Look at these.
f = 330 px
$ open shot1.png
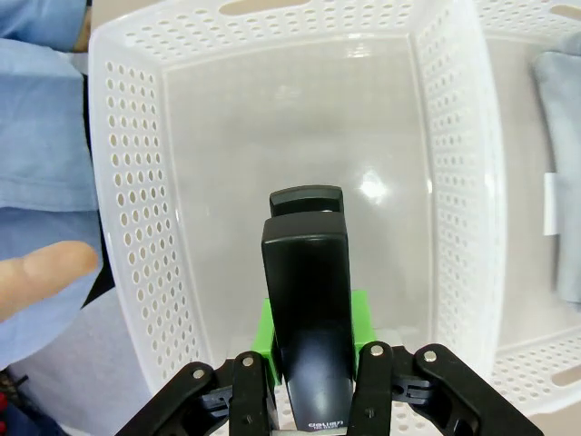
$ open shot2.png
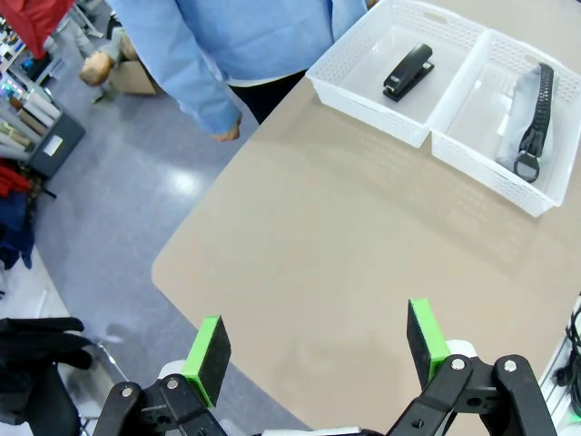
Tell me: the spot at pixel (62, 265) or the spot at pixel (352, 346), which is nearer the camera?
the spot at pixel (352, 346)
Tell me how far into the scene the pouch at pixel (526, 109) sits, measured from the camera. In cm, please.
~45.4 cm
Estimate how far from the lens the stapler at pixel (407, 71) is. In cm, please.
~48.9 cm
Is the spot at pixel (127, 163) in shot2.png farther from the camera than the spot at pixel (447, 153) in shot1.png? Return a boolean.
true
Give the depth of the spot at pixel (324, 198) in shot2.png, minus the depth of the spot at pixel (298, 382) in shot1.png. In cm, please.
38.1 cm
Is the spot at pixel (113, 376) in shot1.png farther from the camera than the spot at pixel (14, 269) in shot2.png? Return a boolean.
false
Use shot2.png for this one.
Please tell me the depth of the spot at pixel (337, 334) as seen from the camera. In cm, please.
~42.3 cm
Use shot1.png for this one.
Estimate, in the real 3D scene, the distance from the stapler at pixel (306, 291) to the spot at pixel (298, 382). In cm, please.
~4.1 cm
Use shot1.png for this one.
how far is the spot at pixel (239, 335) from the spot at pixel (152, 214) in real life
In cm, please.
~11.7 cm
